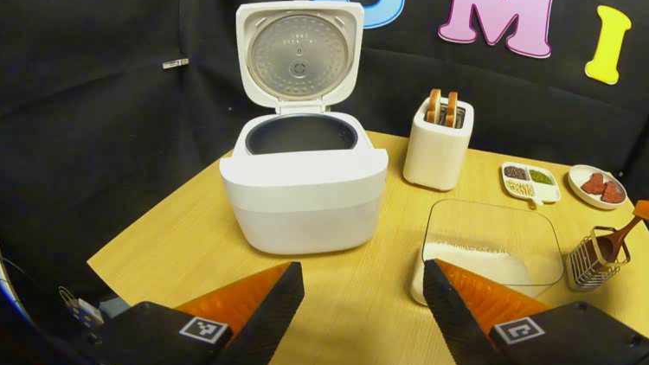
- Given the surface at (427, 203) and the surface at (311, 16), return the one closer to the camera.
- The surface at (311, 16)
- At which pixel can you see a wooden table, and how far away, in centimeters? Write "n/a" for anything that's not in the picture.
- (358, 334), 32.8 centimeters
